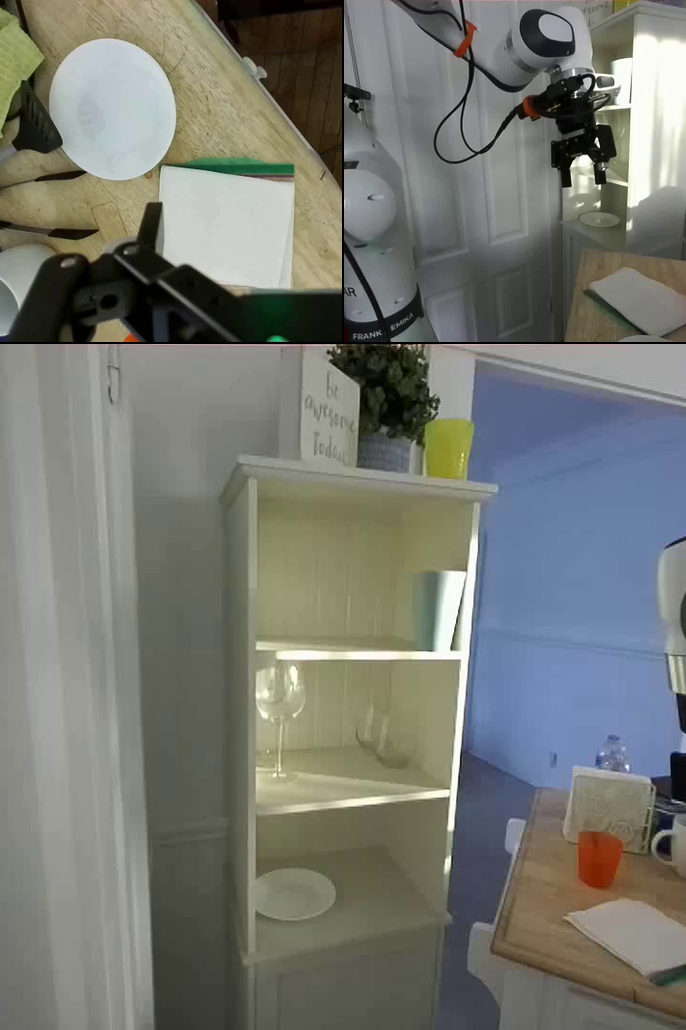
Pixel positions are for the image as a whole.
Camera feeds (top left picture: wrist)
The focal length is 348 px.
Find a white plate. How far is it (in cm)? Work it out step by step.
Pixel: (112, 109)
Endpoints: (88, 42), (139, 176)
Size in the image = sqrt((139 - 88)^2 + (176 - 42)^2) = 143 px
True size: about 17.4 cm
Distance from the camera = focal length * true size / size in the image = 348 * 17.4 / 143 = 42.3 cm
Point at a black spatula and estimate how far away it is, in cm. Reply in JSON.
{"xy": [32, 125], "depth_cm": 46.3}
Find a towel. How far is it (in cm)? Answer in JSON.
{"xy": [227, 223], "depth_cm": 43.5}
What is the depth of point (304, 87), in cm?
125.7
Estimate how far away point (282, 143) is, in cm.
40.3
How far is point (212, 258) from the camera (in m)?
0.45
